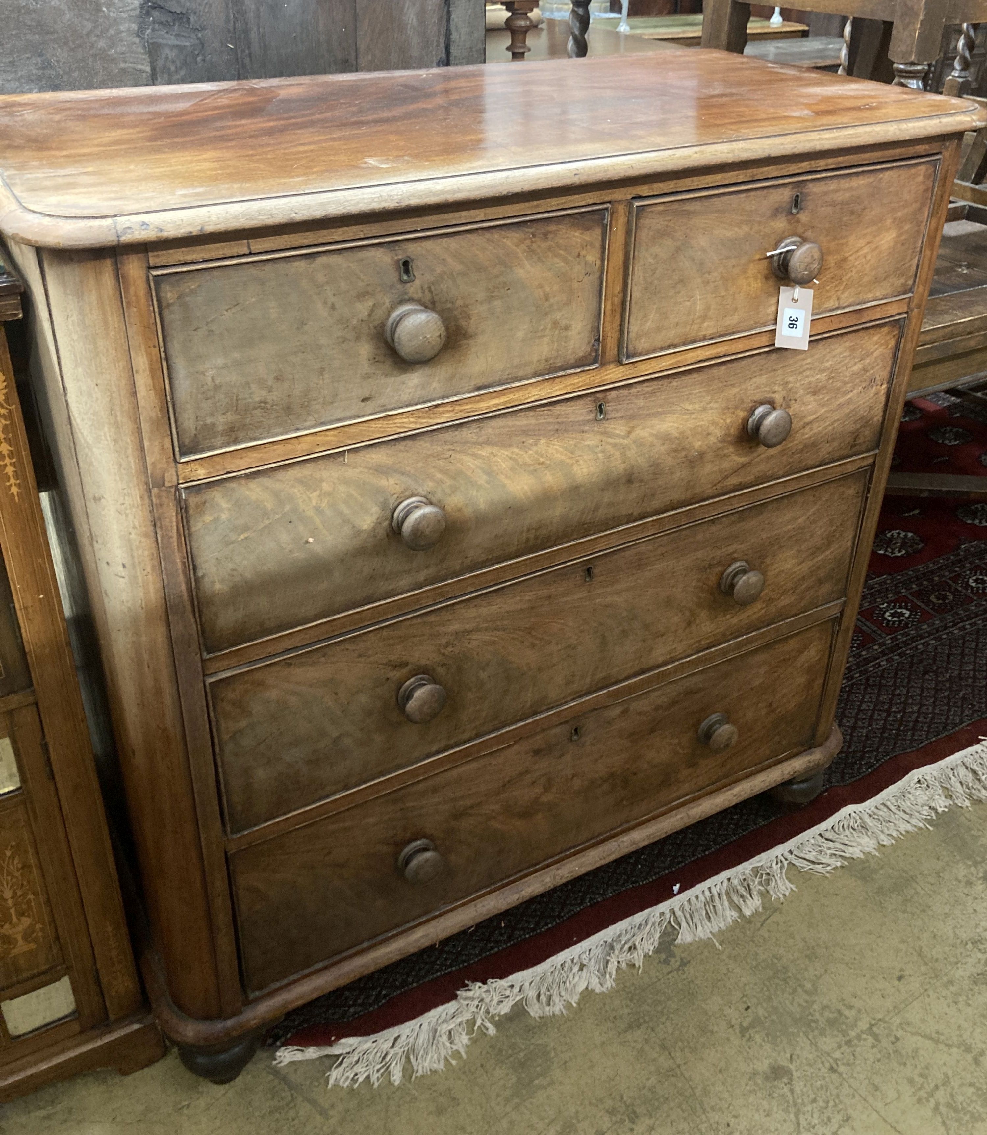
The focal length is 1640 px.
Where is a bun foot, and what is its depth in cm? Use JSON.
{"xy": [220, 1059], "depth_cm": 214.0}
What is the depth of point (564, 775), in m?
2.254
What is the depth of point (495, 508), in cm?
195.6
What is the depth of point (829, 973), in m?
2.346
